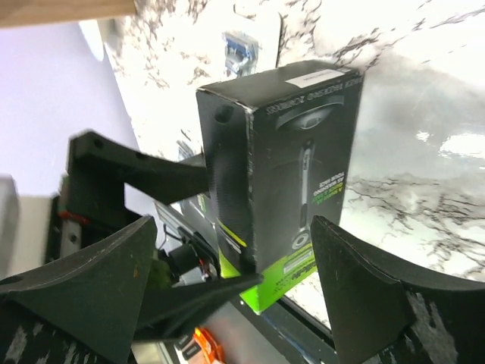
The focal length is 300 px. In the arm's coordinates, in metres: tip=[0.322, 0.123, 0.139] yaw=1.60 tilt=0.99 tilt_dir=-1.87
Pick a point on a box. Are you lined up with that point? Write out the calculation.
Box: at (278, 127)
Where the gripper would land, going straight down: (383, 152)
Offset right in the picture ≈ -0.020 m
Offset up in the picture ≈ 0.032 m
Picture right, in the arm's axes = (cos(yaw), sin(yaw)) = (cos(1.60), sin(1.60)) = (-0.029, 1.000)
Picture up, in the arm's axes = (-sin(yaw), cos(yaw)) = (-1.000, -0.029)
Move = offset right · picture right + offset up · picture up = -0.020 · (-0.029, 1.000) + 0.032 · (-1.000, -0.029) = (-0.031, -0.021) m
New position = tip + move = (0.322, 0.123) + (-0.031, -0.021) = (0.291, 0.102) m
Distance to move = √((-0.031)² + (-0.021)²) = 0.037 m
Lined up (within 0.02 m)? 0.037 ≥ 0.02, so no
